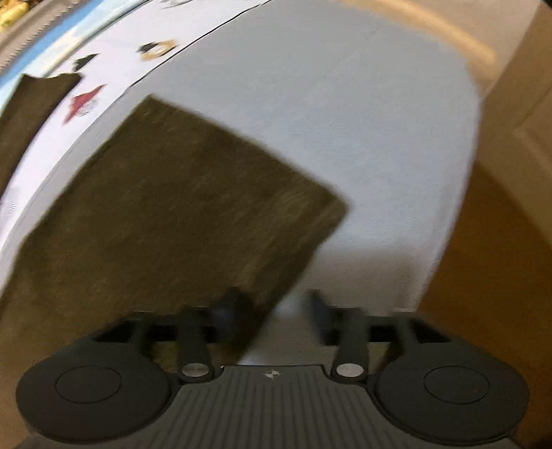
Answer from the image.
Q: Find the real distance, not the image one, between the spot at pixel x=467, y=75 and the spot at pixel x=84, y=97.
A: about 0.573 metres
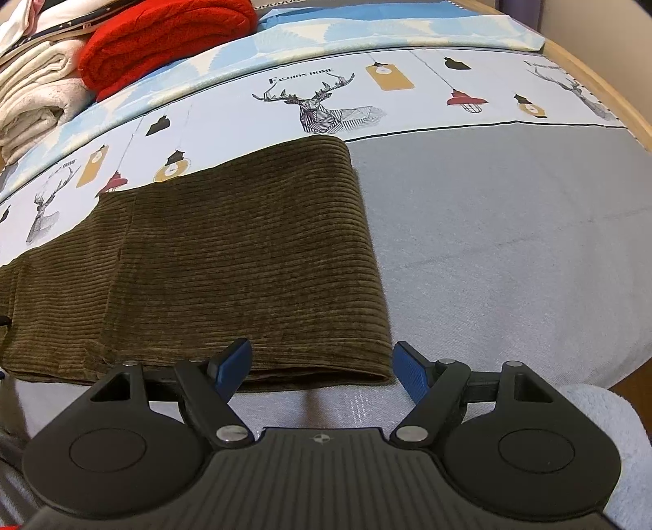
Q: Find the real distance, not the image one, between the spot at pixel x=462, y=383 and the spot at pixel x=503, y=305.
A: about 0.206 metres
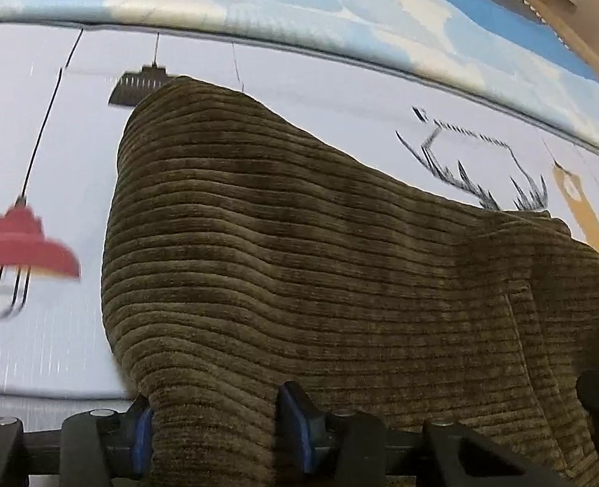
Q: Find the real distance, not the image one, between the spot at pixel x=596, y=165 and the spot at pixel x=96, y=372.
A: about 0.667 metres
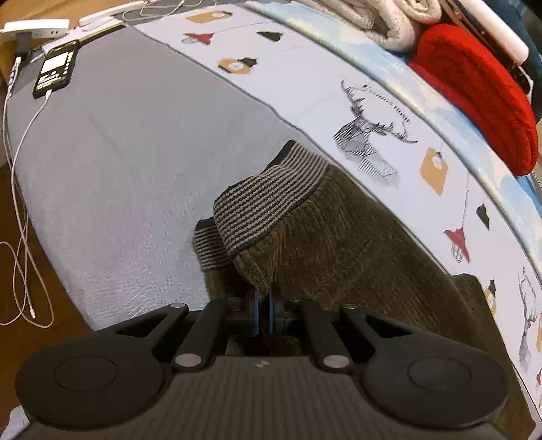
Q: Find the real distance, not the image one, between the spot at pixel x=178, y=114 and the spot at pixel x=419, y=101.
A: about 0.579 metres
